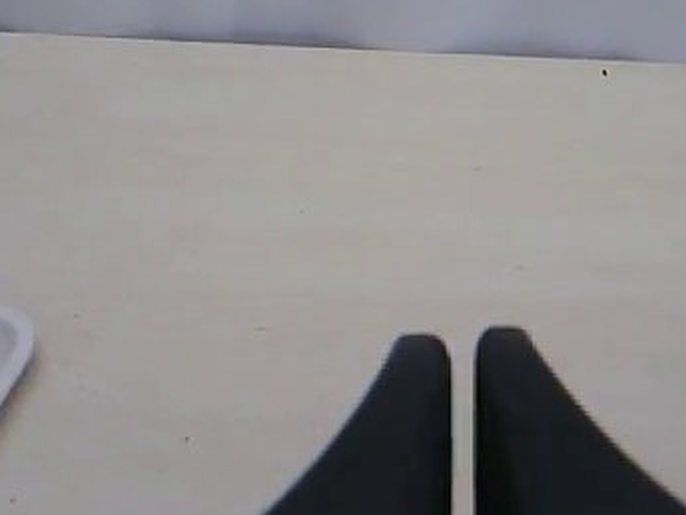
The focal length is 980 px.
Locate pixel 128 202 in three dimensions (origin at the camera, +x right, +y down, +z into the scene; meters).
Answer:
(-0.113, -0.030, 0.533)

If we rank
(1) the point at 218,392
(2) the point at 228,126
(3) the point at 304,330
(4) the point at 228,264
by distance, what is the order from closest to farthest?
(1) the point at 218,392 < (3) the point at 304,330 < (4) the point at 228,264 < (2) the point at 228,126

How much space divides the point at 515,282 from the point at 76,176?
25.1 cm

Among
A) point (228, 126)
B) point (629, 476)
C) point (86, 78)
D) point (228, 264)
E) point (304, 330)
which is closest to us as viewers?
point (629, 476)

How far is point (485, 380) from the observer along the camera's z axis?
0.10 meters

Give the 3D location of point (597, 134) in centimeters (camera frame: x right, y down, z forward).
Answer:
(15.7, -7.5, 59.4)

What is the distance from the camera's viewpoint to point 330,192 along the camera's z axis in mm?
541

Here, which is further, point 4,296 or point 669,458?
point 4,296

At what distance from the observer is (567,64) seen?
680 mm

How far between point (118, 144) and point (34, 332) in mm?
170

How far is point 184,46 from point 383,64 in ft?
0.47

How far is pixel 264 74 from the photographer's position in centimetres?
66.6

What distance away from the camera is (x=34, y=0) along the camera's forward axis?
0.71 meters

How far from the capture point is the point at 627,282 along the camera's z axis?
472 millimetres

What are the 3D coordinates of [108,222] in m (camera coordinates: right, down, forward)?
(-0.119, -0.019, 0.517)

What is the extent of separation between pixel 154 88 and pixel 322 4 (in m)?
0.14

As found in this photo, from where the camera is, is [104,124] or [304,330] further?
[104,124]

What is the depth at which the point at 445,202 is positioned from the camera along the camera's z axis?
0.53 m

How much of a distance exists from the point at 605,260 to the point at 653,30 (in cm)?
26.2

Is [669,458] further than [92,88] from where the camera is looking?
No

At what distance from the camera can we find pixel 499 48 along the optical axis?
694 millimetres

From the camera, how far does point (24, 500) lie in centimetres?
37.3

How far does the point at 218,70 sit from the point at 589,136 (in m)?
0.25
